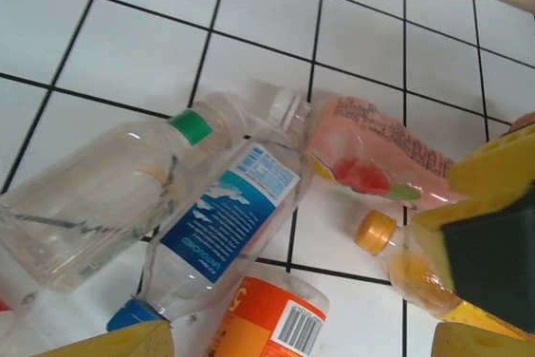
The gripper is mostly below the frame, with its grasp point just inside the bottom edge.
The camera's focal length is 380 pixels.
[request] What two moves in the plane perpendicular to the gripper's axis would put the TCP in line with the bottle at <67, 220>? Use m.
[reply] Shift 0.125 m left and 0.025 m down.
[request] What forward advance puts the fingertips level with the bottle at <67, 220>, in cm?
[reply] That'd be 10.5 cm.
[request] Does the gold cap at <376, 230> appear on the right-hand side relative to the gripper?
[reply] yes
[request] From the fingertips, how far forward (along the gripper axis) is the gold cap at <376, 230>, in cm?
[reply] Close to 16.4 cm.
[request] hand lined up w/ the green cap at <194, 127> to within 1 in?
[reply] no
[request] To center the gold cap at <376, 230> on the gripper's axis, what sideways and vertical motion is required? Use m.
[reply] You'd move 0.054 m right and 0.065 m down.
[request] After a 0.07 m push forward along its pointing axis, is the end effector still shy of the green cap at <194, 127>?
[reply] yes
